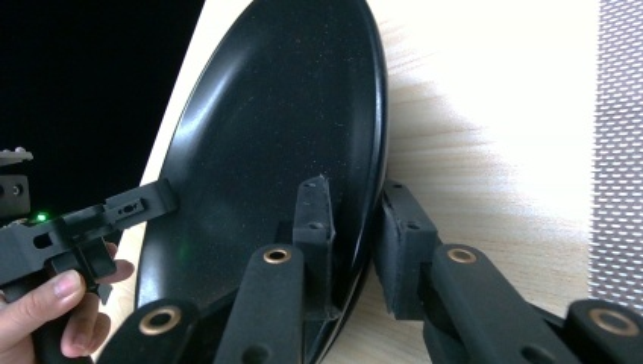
the spot at (166, 194) z distance from camera: 22.1 centimetres
depth of the spot at (425, 125): 15.0 centimetres
the top plate at (275, 144) camera distance: 18.4 centimetres
farther object (the spot at (423, 47) | the spot at (266, 105)): The spot at (266, 105)
far object the spot at (254, 111) vs the spot at (483, 96): The spot at (254, 111)
